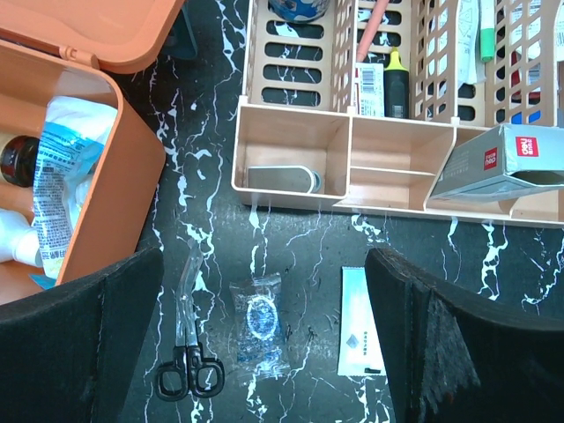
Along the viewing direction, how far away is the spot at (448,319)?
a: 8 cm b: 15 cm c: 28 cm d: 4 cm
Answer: a
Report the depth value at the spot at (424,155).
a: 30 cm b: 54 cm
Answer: a
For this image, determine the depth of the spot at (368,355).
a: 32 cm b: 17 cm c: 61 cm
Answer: a
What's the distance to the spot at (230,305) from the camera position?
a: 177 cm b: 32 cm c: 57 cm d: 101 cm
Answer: b
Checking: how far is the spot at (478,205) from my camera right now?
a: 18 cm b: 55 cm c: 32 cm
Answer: c
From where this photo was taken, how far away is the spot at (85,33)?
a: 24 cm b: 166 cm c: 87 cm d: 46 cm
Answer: a
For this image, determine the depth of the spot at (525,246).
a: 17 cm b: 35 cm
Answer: b
